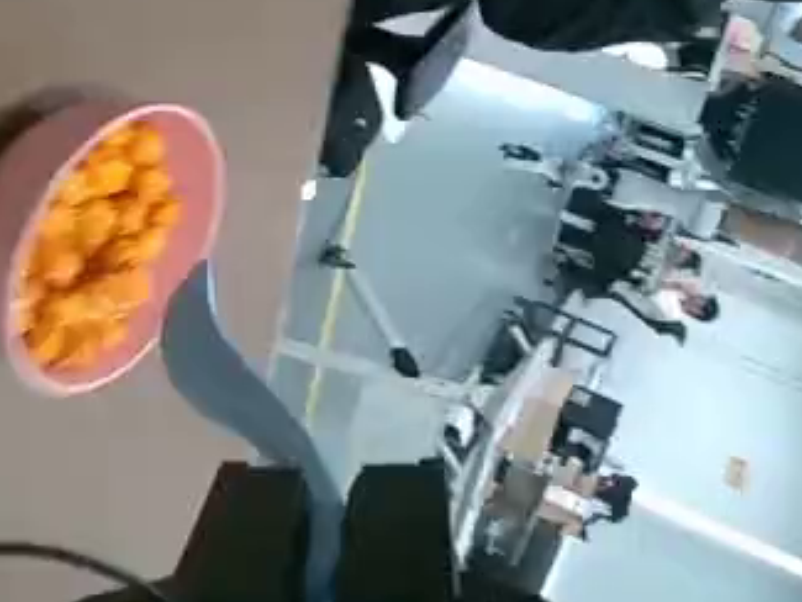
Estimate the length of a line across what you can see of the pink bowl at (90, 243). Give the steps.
True size ≈ 12.4 cm
Edges: (9, 360), (159, 104)
Size in the image = √((159 − 9)² + (360 − 104)²) = 297 px
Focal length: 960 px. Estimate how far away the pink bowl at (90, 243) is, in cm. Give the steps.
Depth = focal length × true size ÷ size in the image = 960 × 12.4 ÷ 297 = 40.1 cm
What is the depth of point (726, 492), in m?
6.571
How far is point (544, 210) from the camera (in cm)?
638.6
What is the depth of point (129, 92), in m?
0.477
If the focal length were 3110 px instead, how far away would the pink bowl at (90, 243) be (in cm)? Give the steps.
Depth = focal length × true size ÷ size in the image = 3110 × 12.4 ÷ 297 = 129.8 cm
